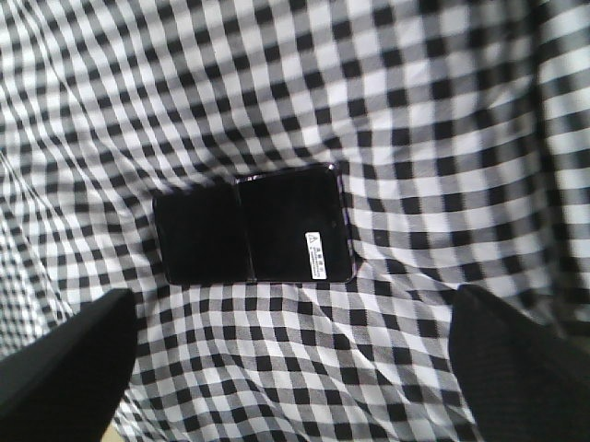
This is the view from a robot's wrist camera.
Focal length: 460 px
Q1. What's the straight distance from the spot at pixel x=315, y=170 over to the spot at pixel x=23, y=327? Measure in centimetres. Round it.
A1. About 39 centimetres apart.

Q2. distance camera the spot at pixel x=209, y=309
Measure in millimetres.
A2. That's 341 millimetres.

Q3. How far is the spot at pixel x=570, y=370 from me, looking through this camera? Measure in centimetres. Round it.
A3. Roughly 8 centimetres.

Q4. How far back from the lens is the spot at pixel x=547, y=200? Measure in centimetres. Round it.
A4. The camera is 24 centimetres from the spot at pixel x=547, y=200.

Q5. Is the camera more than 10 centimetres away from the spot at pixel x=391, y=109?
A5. Yes

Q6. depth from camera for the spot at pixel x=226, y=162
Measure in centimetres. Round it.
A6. The camera is 31 centimetres from the spot at pixel x=226, y=162.

